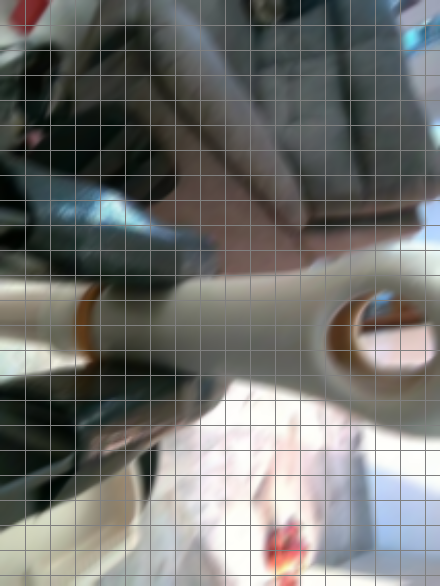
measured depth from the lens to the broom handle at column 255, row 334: 6.5 cm
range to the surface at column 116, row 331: 8.5 cm
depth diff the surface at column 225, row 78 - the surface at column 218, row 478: -50.5 cm
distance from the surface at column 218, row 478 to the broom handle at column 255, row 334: 143.1 cm
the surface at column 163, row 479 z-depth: 111.8 cm
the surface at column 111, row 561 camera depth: 44.4 cm
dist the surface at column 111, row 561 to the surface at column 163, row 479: 71.6 cm
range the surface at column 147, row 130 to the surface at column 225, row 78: 21.0 cm
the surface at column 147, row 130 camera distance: 85.4 cm
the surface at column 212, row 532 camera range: 124.9 cm
